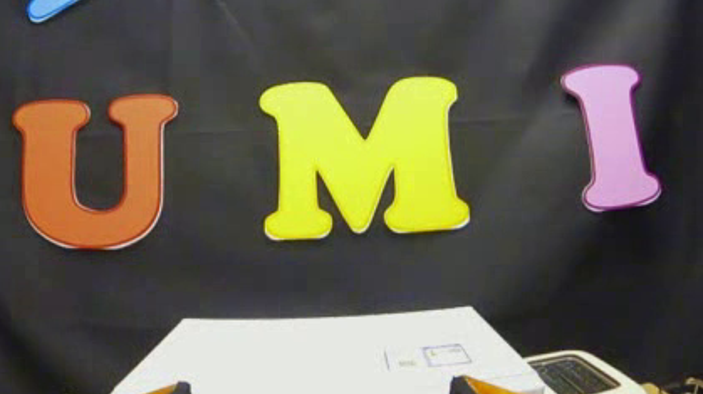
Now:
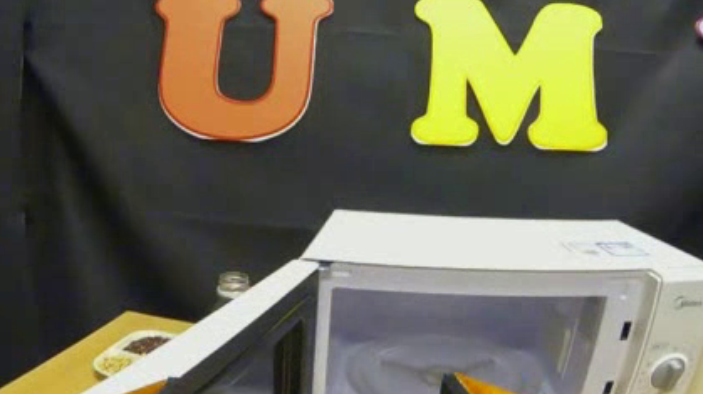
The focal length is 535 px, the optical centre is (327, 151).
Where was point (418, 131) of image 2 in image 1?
[271, 228]
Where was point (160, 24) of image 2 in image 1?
[18, 137]
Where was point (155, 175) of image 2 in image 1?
[30, 283]
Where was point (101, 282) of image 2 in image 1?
[0, 379]
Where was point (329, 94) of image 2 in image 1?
[181, 198]
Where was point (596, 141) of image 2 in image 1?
[457, 218]
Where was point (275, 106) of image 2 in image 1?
[131, 213]
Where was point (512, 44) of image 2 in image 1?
[361, 128]
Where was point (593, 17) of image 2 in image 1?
[447, 88]
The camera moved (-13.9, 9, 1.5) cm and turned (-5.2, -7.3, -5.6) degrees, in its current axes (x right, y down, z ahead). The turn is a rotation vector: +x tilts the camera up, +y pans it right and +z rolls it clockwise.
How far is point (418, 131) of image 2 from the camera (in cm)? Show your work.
In image 1: (271, 228)
Lens distortion: too large to triangulate
Estimated depth ≈ 87.8 cm
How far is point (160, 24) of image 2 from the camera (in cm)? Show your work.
In image 1: (18, 137)
Lens distortion: too large to triangulate
Estimated depth ≈ 88.5 cm
